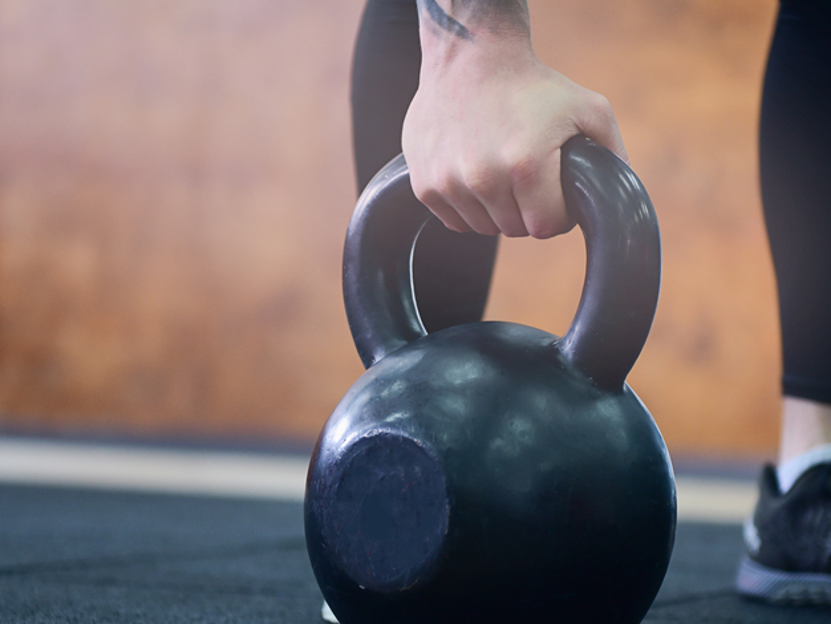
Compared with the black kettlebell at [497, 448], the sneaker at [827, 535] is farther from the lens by 39.8 cm.
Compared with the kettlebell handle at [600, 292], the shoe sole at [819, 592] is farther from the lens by 38.4 cm.
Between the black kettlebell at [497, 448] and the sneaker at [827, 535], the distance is 46.6 cm.
